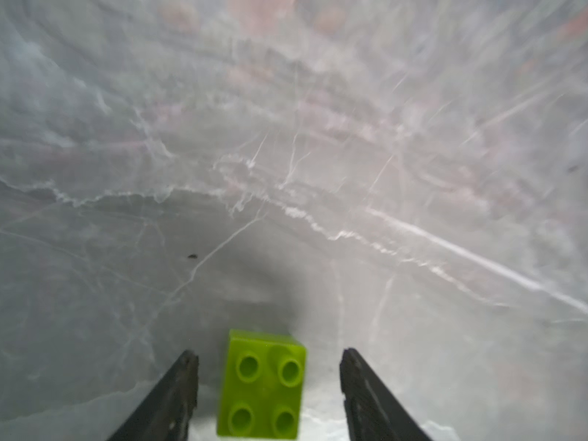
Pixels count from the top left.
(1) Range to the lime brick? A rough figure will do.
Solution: about 9 cm
